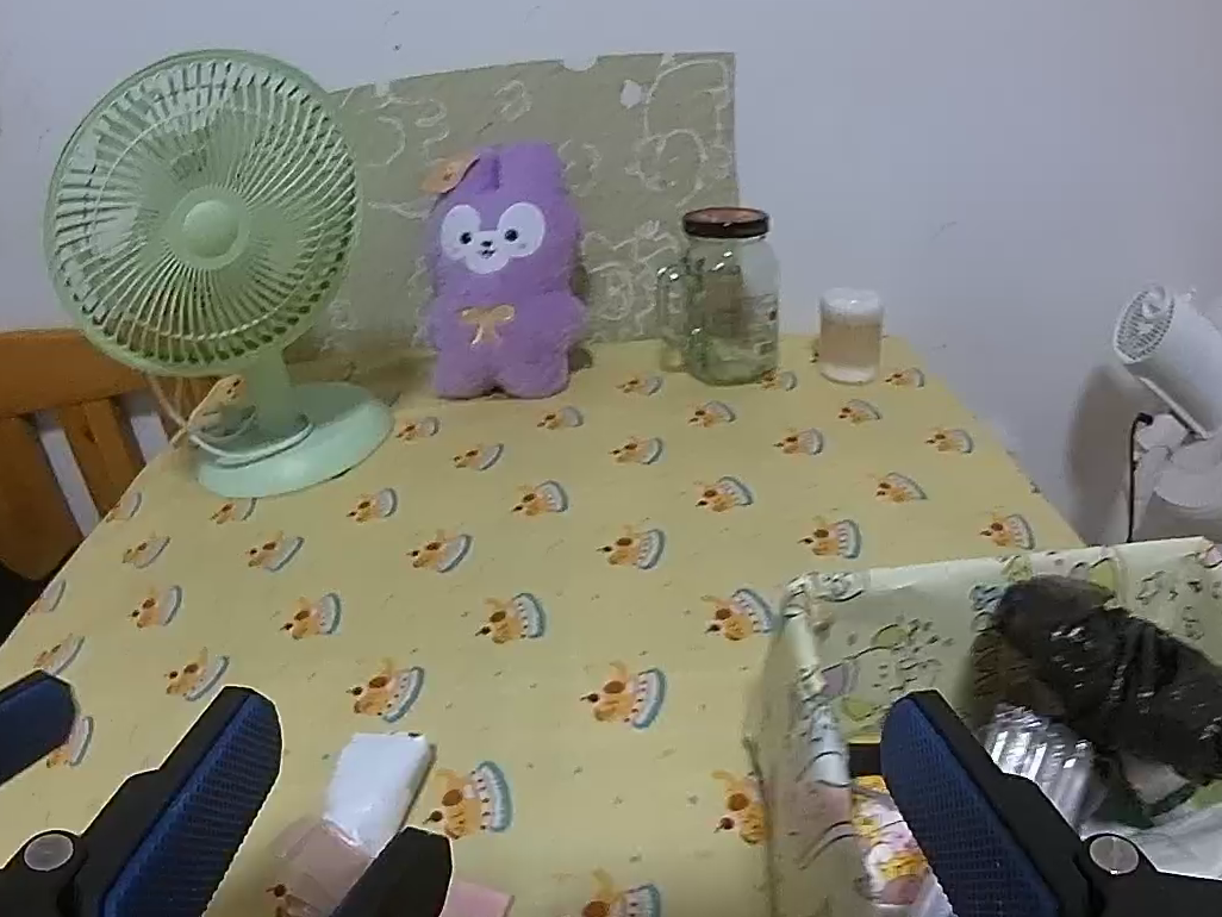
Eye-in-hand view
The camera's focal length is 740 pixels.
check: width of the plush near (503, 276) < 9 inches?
yep
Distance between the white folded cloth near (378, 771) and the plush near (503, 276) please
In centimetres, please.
41 centimetres
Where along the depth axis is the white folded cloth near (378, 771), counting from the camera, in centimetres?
28 centimetres
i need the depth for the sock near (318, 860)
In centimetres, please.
24 centimetres
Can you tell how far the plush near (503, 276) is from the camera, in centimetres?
58 centimetres
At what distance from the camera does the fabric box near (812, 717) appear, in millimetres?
186 millimetres
